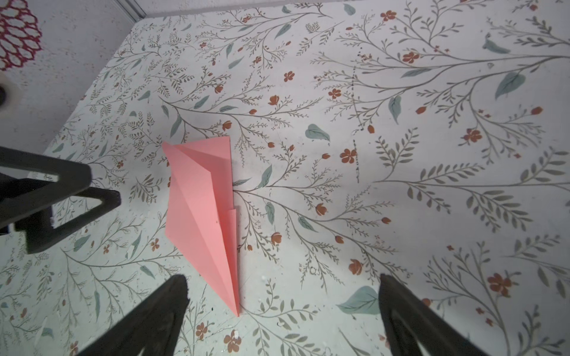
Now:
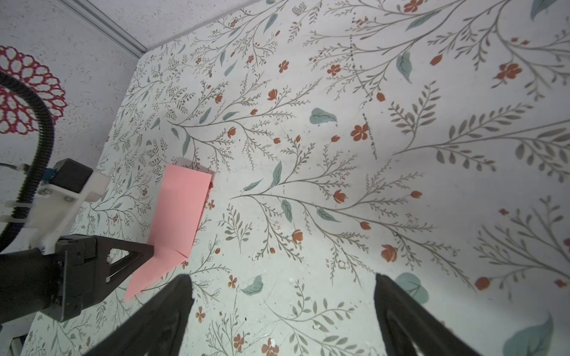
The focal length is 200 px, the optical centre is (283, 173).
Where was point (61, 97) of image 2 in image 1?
[36, 39]
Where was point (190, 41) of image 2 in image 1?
[197, 22]
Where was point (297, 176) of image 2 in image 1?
[285, 183]
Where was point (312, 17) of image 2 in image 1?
[323, 39]
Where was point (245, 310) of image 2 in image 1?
[212, 300]
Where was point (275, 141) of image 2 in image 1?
[269, 144]
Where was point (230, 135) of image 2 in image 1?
[224, 128]
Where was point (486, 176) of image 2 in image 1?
[442, 216]
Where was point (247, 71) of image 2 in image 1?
[252, 70]
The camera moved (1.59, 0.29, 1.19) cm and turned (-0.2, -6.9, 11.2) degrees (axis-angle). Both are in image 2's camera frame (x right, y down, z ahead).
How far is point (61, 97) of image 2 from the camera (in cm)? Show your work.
Same point in image 1: (36, 39)
Lens distortion: small, but non-square pixels can throw off triangulation
Estimated depth ≈ 48.3 cm
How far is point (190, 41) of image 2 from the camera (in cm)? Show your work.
Same point in image 1: (197, 22)
Lens distortion: small, but non-square pixels can throw off triangulation
Estimated depth ≈ 42.2 cm
